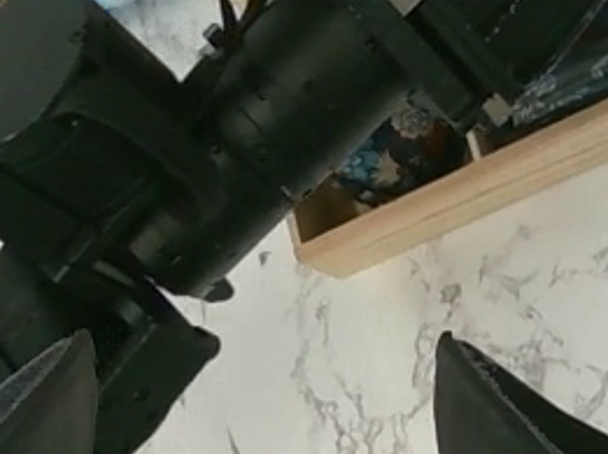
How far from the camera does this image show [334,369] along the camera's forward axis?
51.3cm

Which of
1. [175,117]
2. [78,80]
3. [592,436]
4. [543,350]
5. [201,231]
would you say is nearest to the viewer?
[592,436]

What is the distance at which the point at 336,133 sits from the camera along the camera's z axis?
299mm

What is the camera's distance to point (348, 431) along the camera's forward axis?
0.50 metres

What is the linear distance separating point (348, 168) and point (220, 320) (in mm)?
155

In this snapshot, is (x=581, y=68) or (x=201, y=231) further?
(x=581, y=68)

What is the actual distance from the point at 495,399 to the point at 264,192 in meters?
0.19

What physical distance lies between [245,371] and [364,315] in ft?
0.28

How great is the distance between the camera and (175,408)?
56.7 cm

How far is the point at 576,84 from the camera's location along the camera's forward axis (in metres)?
0.42

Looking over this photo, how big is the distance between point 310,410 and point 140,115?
295 millimetres

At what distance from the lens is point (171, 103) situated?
27.1cm

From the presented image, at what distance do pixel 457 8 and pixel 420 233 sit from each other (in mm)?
208

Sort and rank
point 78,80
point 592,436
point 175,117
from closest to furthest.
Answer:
point 592,436 < point 78,80 < point 175,117

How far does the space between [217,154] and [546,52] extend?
4.59 inches

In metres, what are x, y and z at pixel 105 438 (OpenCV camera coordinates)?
(-0.065, 0.070, 0.298)

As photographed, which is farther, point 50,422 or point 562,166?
point 562,166

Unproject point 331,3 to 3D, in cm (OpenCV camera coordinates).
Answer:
(0.9, -7.0, 28.8)

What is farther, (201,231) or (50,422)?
(201,231)

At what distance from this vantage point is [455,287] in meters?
0.48

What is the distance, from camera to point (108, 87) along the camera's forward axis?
0.24 metres

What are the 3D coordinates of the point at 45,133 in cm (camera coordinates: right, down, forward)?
(-6.8, -2.4, 23.7)

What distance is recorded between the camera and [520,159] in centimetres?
43.5
